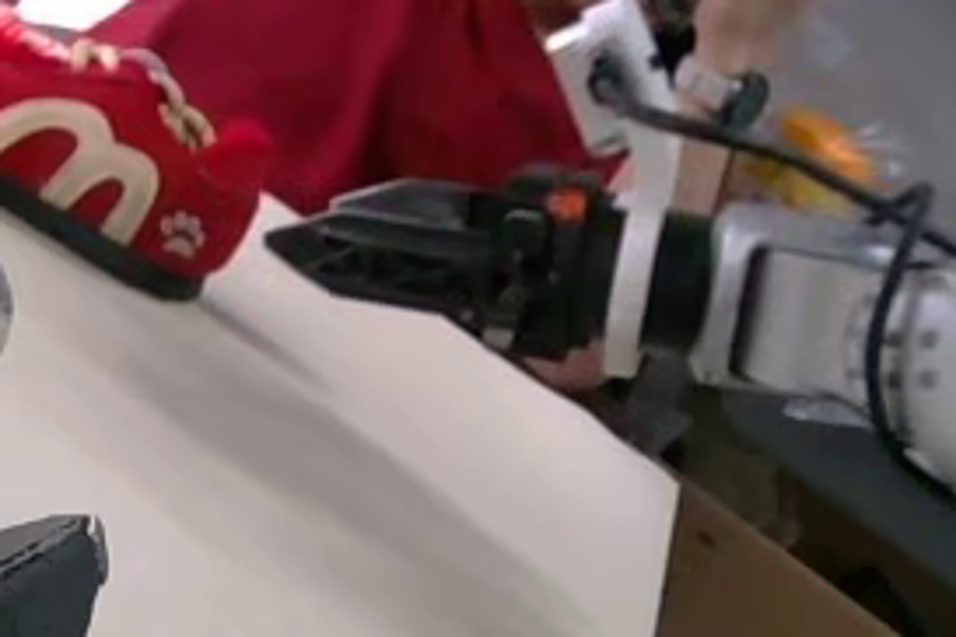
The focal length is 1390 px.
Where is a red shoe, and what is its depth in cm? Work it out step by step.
Location: (78, 138)
Edges: (5, 205), (102, 46)
Span in the image = √((102 - 5)² + (205 - 46)²) = 186 px
Actual span ≈ 6.6 cm
Depth = focal length × actual span / span in the image = 1390 × 6.6 / 186 = 49.3 cm
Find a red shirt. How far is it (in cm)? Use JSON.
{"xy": [344, 26], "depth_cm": 95.6}
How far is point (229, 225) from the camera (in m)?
0.498
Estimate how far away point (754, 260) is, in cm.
46.0
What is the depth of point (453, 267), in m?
0.477
